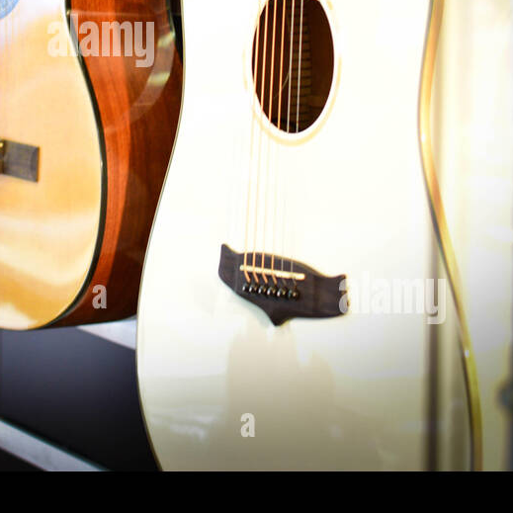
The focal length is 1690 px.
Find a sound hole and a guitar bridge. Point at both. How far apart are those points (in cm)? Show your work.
Sound hole: at (293, 58), depth ≈ 117.9 cm
Guitar bridge: at (282, 286), depth ≈ 115.8 cm
Gap in the image plane ≈ 15.6 cm
Depth gap = 117.9 - 115.8 = 2.1 cm
Total distance = √(gap in the image plane² + depth gap²) = √(15.6² + 2.1²) = 15.7 cm
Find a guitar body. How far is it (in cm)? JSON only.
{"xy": [301, 216], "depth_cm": 114.9}
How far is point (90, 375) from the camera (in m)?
1.55
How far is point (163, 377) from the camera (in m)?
1.24
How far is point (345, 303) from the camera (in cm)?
112.5
